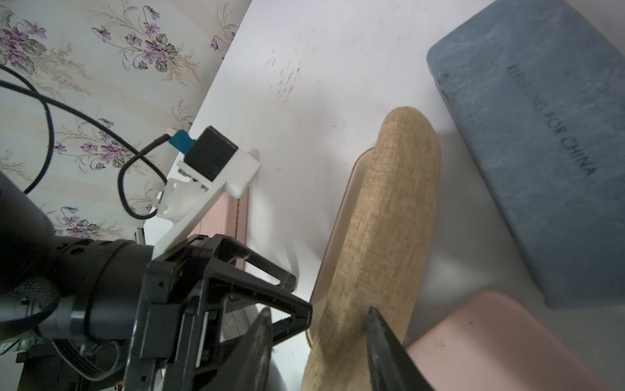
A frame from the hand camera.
Move the jaws to point at the grey case near <528, 72>: how far each way? The in-plane displacement between the gripper axis and the grey case near <528, 72> amounts to 114 mm to the right and 90 mm up.
Compute the depth of the grey case near <528, 72> in camera coordinates. The camera is separated from the grey case near <528, 72> by 116 mm.
